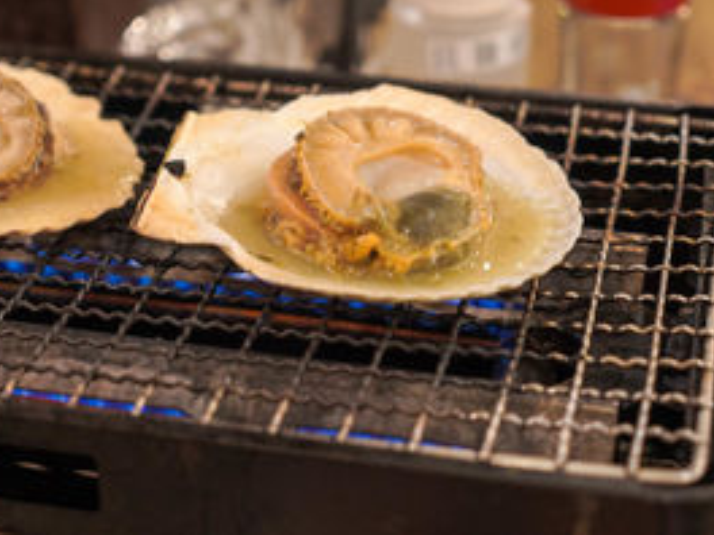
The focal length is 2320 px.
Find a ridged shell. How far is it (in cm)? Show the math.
Position in the image: (271, 133)
Edges: (158, 176), (580, 209)
Span in pixels = sqrt((580 - 158)^2 + (209 - 176)^2) = 423 px
True span: about 11.6 cm
Distance from the camera = focal length * true span / span in pixels = 2320 * 11.6 / 423 = 63.6 cm
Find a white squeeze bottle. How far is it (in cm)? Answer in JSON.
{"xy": [458, 12], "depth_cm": 75.4}
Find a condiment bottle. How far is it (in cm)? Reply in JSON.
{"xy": [623, 1], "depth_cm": 73.8}
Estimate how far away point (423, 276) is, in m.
0.60
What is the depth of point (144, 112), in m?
0.68
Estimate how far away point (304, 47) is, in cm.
78.8
